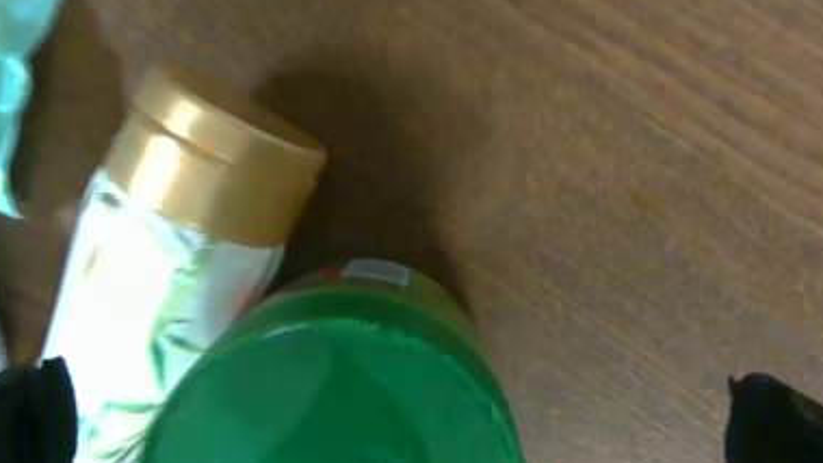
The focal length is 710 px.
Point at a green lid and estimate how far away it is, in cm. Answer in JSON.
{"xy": [332, 438], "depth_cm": 11.3}
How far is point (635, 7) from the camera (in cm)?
19.8
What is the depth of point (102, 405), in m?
0.152
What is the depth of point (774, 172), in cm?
19.5
